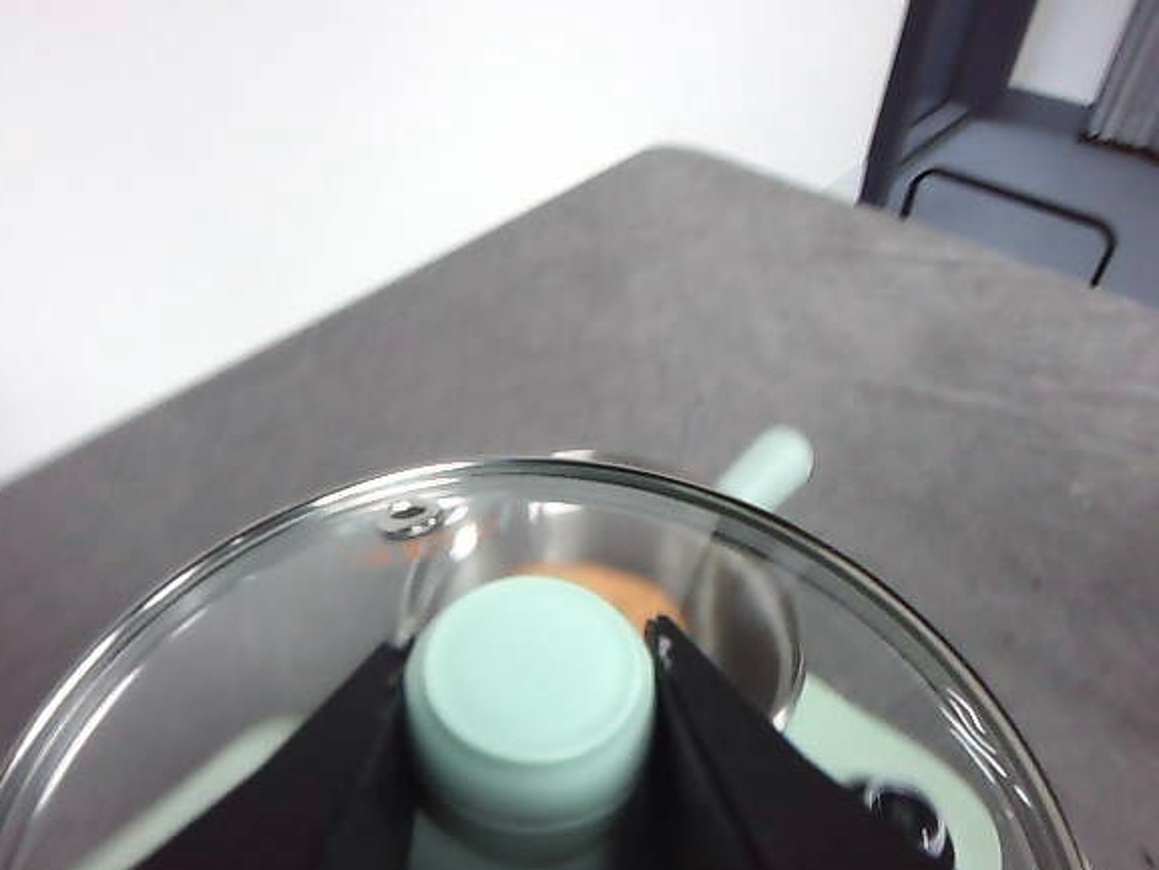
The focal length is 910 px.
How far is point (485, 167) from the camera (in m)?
0.824
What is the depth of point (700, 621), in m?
0.177
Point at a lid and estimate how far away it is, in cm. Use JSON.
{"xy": [191, 690], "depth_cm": 16.0}
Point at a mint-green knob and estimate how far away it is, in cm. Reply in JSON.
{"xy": [531, 676], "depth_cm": 10.8}
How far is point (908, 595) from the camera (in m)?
0.542
